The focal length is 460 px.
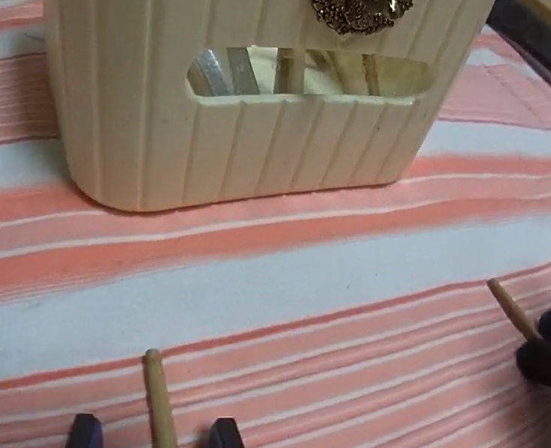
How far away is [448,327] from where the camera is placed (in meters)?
0.17

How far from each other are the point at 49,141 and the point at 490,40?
17.83 inches

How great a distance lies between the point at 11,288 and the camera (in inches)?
4.97

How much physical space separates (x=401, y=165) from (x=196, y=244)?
0.10 meters

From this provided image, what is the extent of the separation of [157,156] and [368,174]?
9.4 centimetres

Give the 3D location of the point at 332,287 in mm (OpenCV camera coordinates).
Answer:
(20, 21, 161)

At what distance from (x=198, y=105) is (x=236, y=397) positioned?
8.6 cm

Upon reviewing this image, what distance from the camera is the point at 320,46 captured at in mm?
134

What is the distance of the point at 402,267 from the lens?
177 millimetres

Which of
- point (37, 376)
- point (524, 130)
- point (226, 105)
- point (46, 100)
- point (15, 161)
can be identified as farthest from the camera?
point (524, 130)

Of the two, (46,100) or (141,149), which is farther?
(46,100)

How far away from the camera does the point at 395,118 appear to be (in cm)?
17.6

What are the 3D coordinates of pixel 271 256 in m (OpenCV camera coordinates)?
(-0.001, 0.011, 0.163)

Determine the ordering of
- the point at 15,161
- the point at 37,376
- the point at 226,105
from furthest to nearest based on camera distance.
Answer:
the point at 15,161, the point at 226,105, the point at 37,376

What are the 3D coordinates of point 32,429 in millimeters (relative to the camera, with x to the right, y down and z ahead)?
(-63, 54, 101)

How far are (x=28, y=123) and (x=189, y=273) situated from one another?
103 millimetres

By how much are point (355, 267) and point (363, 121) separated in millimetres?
54

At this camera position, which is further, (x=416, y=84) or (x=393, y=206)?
(x=393, y=206)

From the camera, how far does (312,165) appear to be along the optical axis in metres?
0.18

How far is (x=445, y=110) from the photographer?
0.928ft

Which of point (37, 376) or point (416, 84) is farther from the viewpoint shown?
point (416, 84)

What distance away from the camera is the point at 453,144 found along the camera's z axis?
256mm

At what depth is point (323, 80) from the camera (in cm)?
14.7
